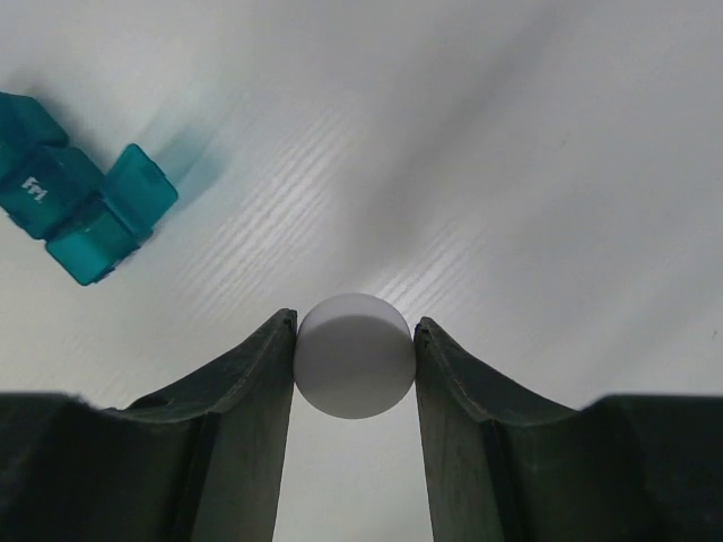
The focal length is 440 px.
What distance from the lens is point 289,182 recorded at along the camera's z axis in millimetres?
214

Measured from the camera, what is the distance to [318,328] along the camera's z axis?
132 mm

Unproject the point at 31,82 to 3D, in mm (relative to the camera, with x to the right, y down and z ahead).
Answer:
(-156, -88, 205)

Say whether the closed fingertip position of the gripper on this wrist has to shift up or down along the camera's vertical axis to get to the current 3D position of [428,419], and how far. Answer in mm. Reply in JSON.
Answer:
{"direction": "down", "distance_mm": 23}

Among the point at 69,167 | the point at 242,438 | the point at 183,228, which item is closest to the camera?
the point at 242,438

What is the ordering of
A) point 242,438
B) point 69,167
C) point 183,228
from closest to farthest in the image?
point 242,438, point 69,167, point 183,228

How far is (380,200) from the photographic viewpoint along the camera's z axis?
215 mm

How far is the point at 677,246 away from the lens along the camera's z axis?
216 millimetres

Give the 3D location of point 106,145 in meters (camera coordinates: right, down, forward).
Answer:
(-0.124, -0.061, 0.212)

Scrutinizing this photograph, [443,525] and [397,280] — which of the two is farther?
[397,280]

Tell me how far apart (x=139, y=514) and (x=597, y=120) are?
0.729ft

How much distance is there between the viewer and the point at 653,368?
235mm

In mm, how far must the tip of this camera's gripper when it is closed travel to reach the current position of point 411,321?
87

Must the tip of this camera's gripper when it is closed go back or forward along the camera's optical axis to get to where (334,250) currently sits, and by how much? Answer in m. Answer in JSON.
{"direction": "forward", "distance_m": 0.073}

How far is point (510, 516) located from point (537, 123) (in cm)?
18.3

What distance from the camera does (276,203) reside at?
217mm

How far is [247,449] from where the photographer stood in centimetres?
9.2

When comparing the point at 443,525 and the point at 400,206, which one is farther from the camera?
the point at 400,206

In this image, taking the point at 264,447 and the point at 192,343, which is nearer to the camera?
the point at 264,447

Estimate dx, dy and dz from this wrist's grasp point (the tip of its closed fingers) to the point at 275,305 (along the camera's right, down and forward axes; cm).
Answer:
(-4.3, 0.0, 8.3)

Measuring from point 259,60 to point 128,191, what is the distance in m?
0.082

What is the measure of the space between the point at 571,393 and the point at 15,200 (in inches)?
11.50

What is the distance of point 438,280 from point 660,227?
11.0 cm

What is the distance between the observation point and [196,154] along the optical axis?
0.694 ft

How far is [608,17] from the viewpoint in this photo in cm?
18.9

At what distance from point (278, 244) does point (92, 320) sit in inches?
4.49

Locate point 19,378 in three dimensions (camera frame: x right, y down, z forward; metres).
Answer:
(-0.198, 0.062, 0.252)
